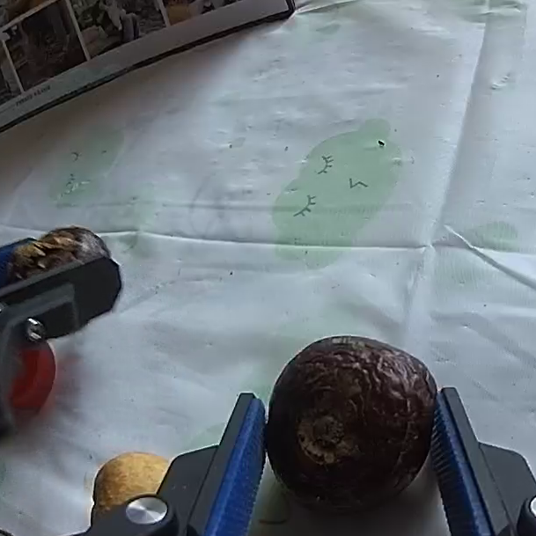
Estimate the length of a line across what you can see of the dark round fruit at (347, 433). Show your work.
True size ~ 3.9 cm
Edge pixels: (337, 512), (361, 337)
Apparent size = sqrt((361 - 337)**2 + (512 - 337)**2) = 177 px
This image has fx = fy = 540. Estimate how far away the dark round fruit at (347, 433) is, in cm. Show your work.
Distance = focal length * true size / apparent size = 540 * 3.9 / 177 = 11.9 cm
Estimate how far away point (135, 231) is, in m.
0.209
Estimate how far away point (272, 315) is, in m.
0.162
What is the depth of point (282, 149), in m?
0.216
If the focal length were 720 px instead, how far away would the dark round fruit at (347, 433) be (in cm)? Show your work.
Distance = focal length * true size / apparent size = 720 * 3.9 / 177 = 15.9 cm
